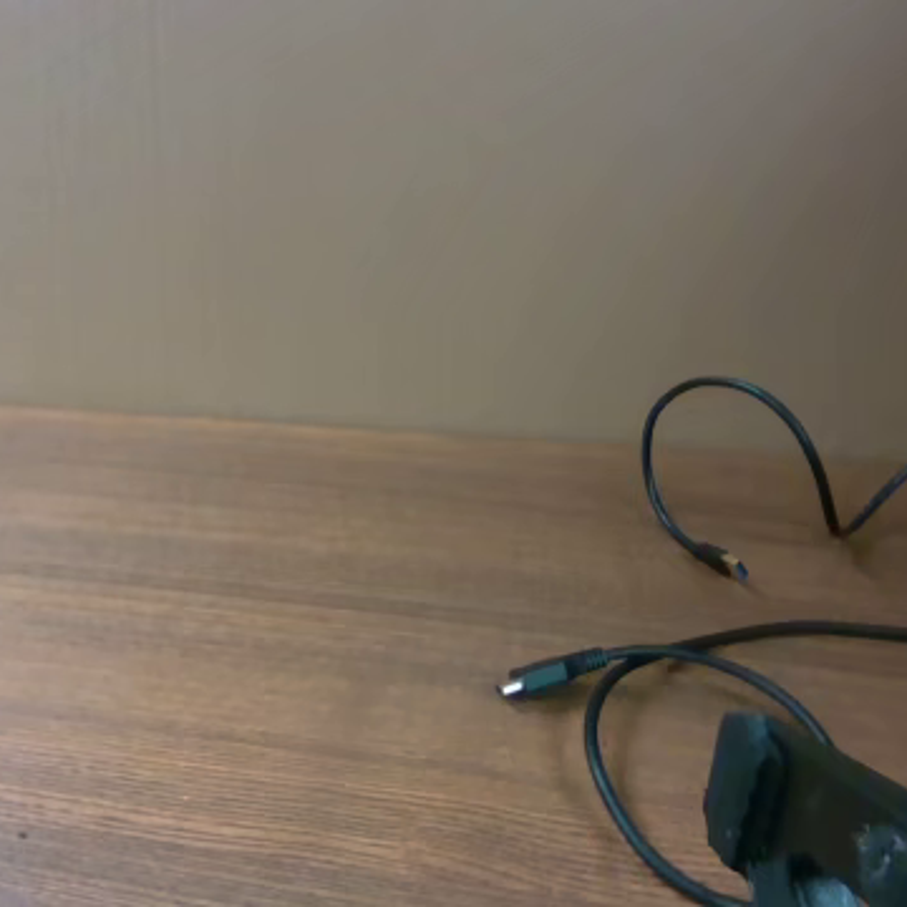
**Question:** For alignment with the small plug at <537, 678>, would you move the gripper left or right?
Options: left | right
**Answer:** right

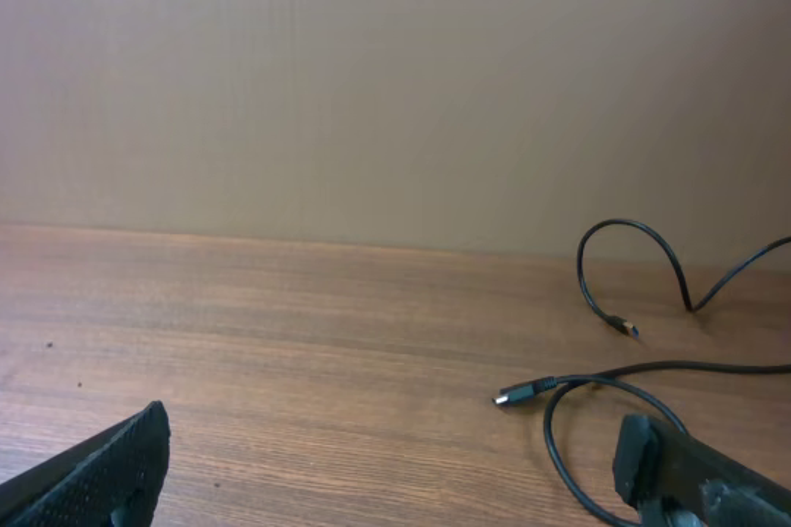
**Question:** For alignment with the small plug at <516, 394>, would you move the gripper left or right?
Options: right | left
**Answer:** right

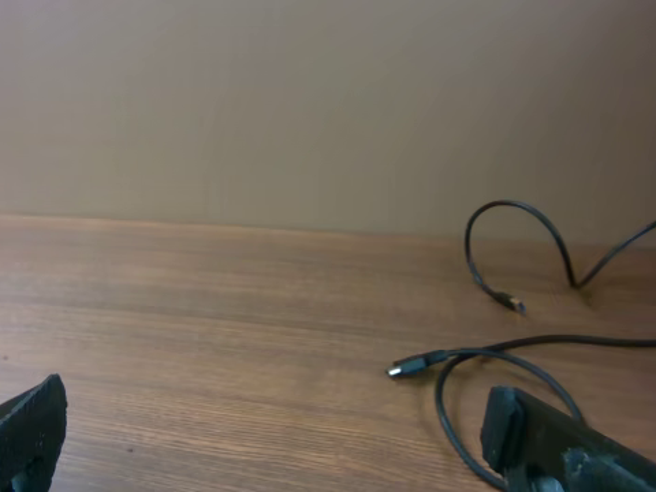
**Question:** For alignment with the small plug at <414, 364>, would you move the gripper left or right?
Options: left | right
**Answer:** right

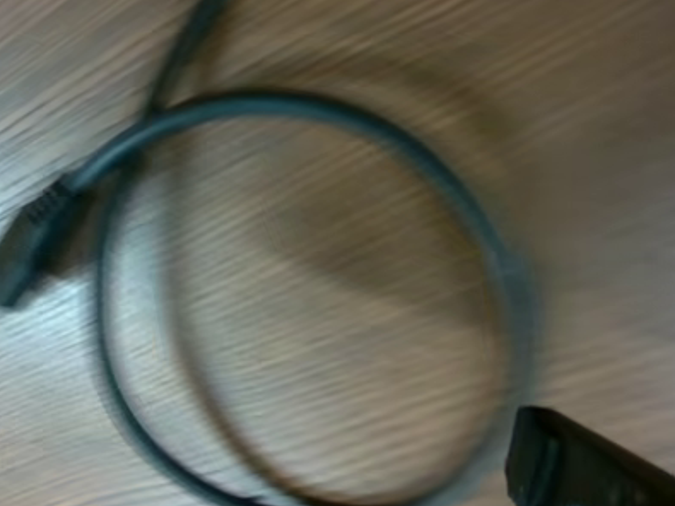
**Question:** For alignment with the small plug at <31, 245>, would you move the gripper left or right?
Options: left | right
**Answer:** left

